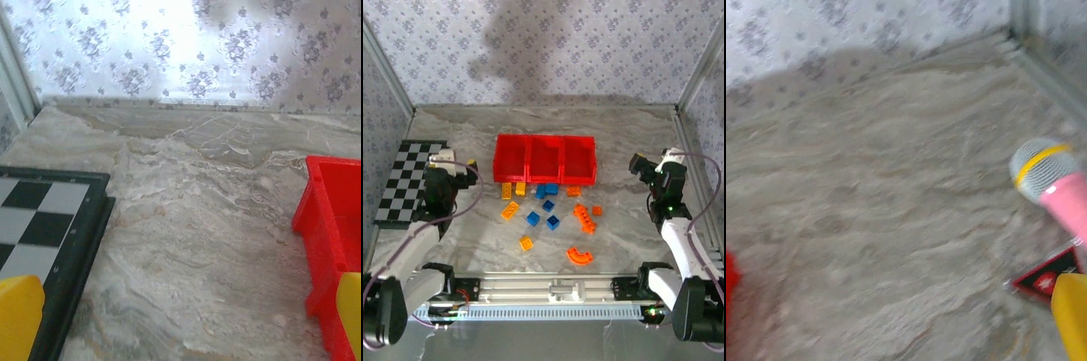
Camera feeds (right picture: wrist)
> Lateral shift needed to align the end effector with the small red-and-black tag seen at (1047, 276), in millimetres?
121 millimetres right
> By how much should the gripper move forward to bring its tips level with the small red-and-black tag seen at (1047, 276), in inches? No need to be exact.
~5 inches
